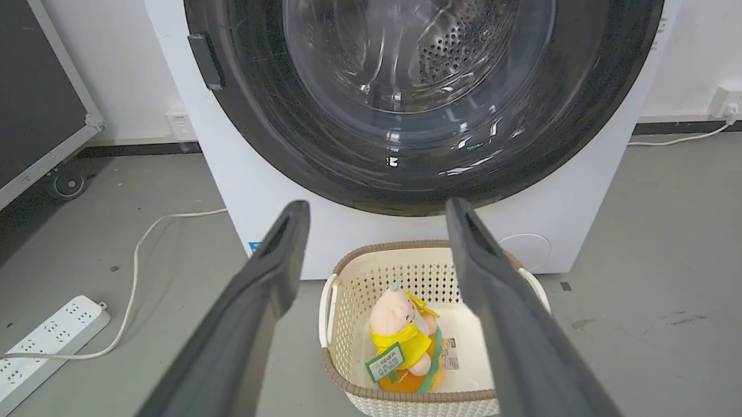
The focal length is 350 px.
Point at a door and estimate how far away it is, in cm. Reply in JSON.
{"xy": [602, 85], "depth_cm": 37.6}
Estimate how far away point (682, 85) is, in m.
0.967
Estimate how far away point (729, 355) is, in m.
0.543
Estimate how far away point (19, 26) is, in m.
0.791
